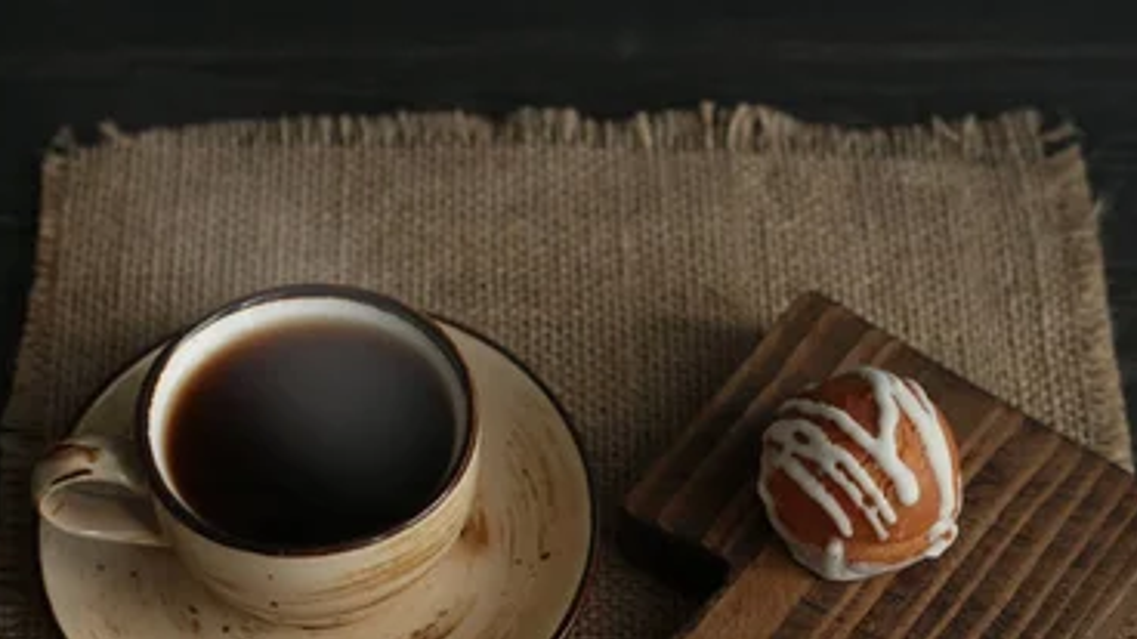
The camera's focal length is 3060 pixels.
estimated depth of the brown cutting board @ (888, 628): 82 cm.
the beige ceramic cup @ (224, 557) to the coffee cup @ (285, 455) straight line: 4 cm.
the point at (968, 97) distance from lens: 97 cm.
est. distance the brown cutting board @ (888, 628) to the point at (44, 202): 30 cm.
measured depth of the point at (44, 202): 93 cm.
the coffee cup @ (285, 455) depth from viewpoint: 81 cm.
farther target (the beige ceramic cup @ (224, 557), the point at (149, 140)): The point at (149, 140).
